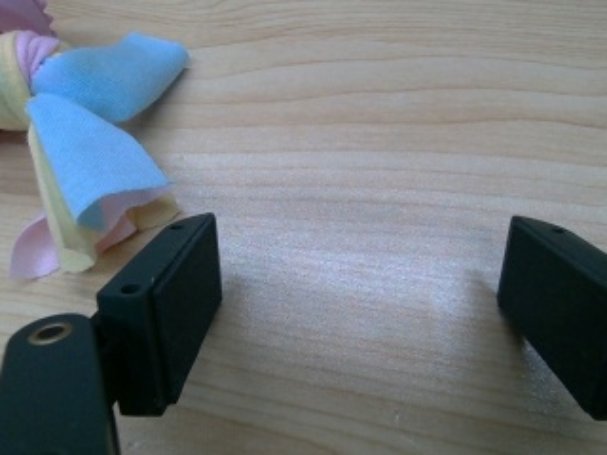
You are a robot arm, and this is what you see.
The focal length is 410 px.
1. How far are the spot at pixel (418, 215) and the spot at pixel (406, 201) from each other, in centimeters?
Approximately 0.5 cm.
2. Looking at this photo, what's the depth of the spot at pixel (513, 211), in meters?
Approximately 0.111 m.
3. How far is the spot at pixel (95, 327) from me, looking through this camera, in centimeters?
Approximately 6.5 cm.
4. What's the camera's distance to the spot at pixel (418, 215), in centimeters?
Approximately 11.2 cm.
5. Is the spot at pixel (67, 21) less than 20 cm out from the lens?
Yes.
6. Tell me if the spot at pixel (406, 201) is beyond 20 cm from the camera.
No.
